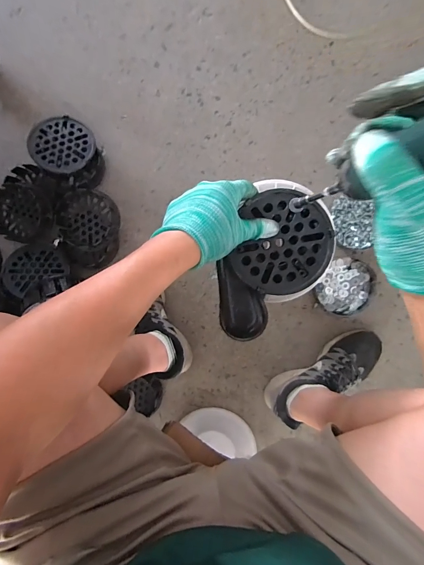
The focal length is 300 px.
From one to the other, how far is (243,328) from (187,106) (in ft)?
1.729

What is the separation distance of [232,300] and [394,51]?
2.130 ft

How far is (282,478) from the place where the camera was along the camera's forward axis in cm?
42.0

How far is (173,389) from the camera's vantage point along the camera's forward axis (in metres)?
0.749

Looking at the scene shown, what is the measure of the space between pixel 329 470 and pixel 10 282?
2.327 feet

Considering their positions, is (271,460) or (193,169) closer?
(271,460)

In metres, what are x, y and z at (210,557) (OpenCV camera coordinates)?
(-0.001, 0.246, 0.266)

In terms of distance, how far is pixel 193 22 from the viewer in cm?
63.9

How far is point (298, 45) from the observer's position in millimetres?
635

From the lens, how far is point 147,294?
0.913ft

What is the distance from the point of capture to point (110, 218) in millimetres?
677

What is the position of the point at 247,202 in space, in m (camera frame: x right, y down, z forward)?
(0.047, -0.104, 0.390)

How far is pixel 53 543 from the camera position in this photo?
0.288 m

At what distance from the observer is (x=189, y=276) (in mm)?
712

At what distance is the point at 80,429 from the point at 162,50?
29.23 inches

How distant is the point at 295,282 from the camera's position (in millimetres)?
394

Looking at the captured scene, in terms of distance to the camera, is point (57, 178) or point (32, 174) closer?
point (57, 178)

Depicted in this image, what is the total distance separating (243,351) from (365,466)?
1.320 ft

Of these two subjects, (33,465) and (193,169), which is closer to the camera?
(33,465)

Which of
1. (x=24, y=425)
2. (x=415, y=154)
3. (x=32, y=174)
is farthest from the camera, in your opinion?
(x=32, y=174)

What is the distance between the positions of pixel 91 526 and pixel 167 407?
17.72 inches

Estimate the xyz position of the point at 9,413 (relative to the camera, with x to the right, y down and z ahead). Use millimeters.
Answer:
(-140, 91, 206)

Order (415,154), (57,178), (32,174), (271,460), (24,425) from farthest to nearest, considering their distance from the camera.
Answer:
1. (32,174)
2. (57,178)
3. (271,460)
4. (24,425)
5. (415,154)
